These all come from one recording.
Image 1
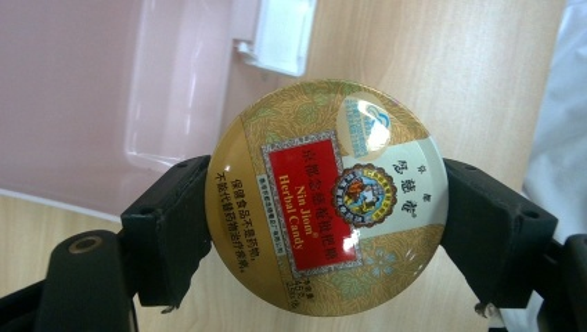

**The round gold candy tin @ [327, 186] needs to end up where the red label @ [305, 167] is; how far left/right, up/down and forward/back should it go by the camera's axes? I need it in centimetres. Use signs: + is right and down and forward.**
-0.6, -0.5, 0.0

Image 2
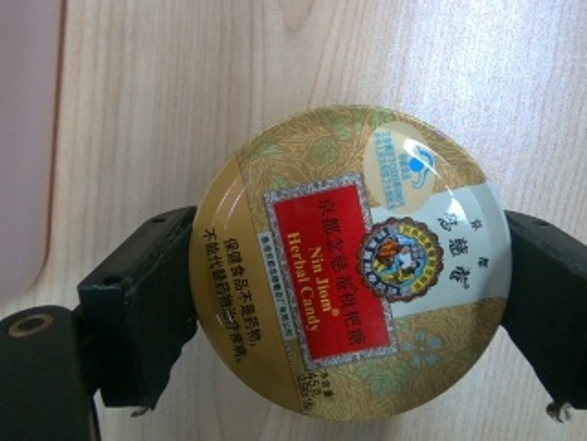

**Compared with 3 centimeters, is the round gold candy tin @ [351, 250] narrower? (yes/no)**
no

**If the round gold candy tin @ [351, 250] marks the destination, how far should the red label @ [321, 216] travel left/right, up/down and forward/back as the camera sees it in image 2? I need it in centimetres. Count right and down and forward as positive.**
0.6, 0.7, 0.1

